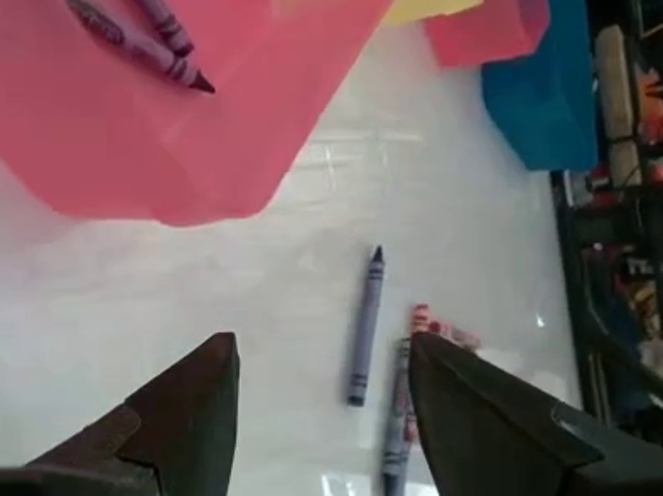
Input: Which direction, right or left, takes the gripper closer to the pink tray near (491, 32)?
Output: right
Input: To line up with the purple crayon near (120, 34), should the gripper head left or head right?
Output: left
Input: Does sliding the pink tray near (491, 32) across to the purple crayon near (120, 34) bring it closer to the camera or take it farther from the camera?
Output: closer
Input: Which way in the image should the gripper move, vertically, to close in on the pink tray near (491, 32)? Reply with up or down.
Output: up
